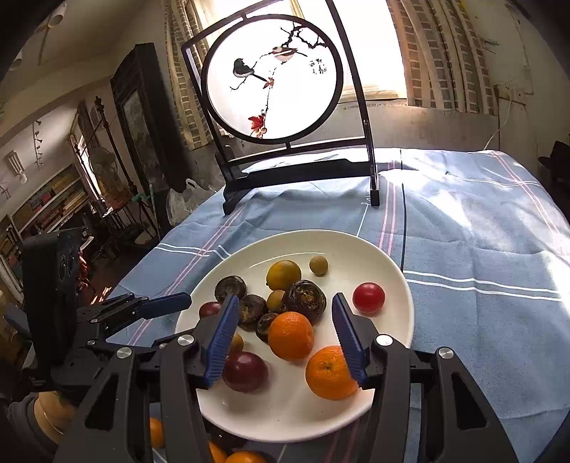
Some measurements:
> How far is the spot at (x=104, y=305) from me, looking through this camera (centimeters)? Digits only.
15.6
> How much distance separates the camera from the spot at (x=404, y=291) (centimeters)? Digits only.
18.2
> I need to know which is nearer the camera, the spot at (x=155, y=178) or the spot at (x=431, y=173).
spot at (x=431, y=173)
